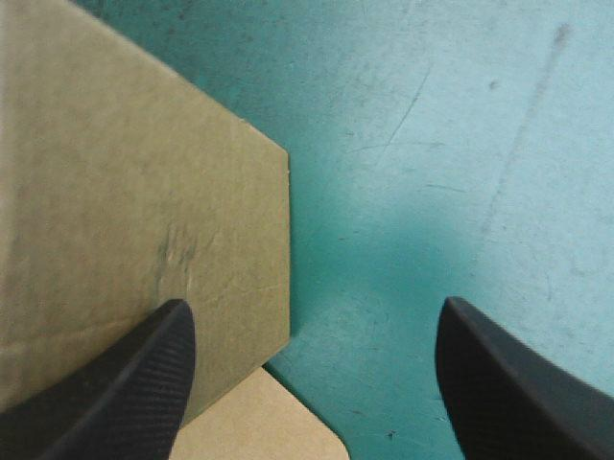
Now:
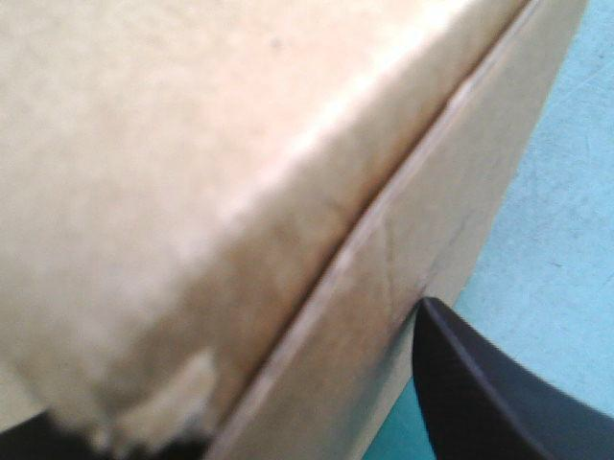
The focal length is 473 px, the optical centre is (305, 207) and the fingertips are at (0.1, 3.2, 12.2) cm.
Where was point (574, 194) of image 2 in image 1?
[358, 61]
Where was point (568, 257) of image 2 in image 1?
[358, 123]
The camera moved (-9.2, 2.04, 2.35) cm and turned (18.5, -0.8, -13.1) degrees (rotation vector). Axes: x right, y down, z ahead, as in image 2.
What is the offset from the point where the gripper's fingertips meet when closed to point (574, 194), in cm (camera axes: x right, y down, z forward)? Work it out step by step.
Match in image 1: (358, 61)
Lens distortion: small
Without the rotation = (358, 61) rotated by (-18.5, 0.8, 13.1) degrees = (376, 232)
Shift in x = 376 − 574 = -198 px
Pixels from centre = 376 − 305 = 71 px
Depth = (focal length × move right − pixels from centre × move ahead) ÷ shift = (473 × (-9.2) − 71 × 2.35) ÷ (-198) = (-4351.6 − 166.85) ÷ (-198) = -4518.45 ÷ (-198) = 22.8 cm
Right of the camera ≈ 12.8 cm
Down from the camera ≈ -0.7 cm
Offset = (right, down, depth) − fingertips = (12.8, -0.7, 22.8) − (0.1, 3.2, 12.2) = (12.7, -3.9, 10.6) cm
Between the fingers? no
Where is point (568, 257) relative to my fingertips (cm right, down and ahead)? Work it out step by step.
Match in image 1: (358, 123)
Lens distortion: small
Without the rotation = (358, 123) rotated by (-18.5, 0.8, 13.1) degrees = (365, 291)
Shift in x = 365 − 568 = -203 px
Pixels from centre = 365 − 305 = 60 px
Depth = (focal length × move right − pixels from centre × move ahead) ÷ shift = (473 × (-9.2) − 60 × 2.35) ÷ (-203) = (-4351.6 − 141) ÷ (-203) = -4492.6 ÷ (-203) = 22.1 cm
Right of the camera ≈ 12.1 cm
Down from the camera ≈ 2.3 cm
Offset = (right, down, depth) − fingertips = (12.1, 2.3, 22.1) − (0.1, 3.2, 12.2) = (12.0, -0.9, 9.9) cm
Between the fingers? no
